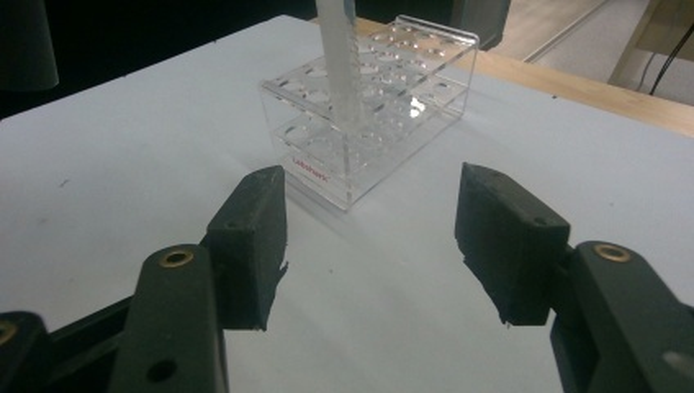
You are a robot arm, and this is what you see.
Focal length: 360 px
closer: pixel [557, 252] or pixel [599, 187]	pixel [557, 252]
pixel [678, 195] depth estimate (inches)	10
depth to pixel [324, 241] (inches)	9
pixel [30, 208] camera range (inches)	10
pixel [405, 46] camera range (inches)	11
camera range to pixel [549, 102] (inches)	13
